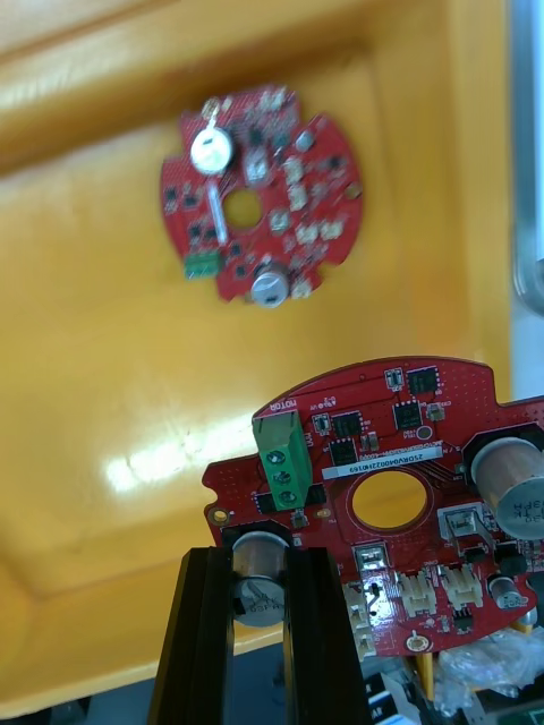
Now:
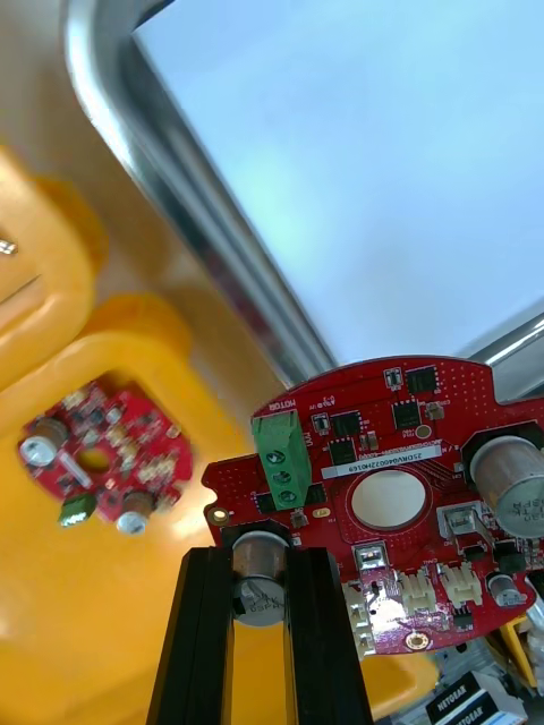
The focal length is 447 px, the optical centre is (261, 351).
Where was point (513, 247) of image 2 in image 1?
out of view
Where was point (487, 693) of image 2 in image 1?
[391, 696]
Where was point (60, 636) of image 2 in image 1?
[103, 440]
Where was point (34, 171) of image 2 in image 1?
out of view
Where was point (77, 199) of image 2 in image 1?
out of view
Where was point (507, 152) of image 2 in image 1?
out of view
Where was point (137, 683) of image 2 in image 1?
[159, 527]
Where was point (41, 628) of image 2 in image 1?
[86, 423]
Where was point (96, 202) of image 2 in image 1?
out of view
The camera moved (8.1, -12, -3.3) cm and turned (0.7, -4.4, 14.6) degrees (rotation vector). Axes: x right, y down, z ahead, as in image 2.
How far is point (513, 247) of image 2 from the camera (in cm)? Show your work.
Same point in image 1: out of view, so can't triangulate
Estimated depth ≈ 22.6 cm
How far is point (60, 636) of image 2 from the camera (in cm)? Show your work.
Same point in image 1: (103, 440)
Lens distortion: small
Without the rotation = (103, 440) rotated by (-0.7, 4.4, -14.6) degrees = (167, 476)
Disparity in y = 476 − 636 = -160 px
Pixels from centre = 476 − 351 = 125 px
Depth = (focal length × move down − pixels from centre × move ahead) / disparity = (447 × (-12) − 125 × (-3.3)) / (-160) = (-5364 − (-412.5)) / (-160) = -4951.5 / (-160) = 30.9 cm
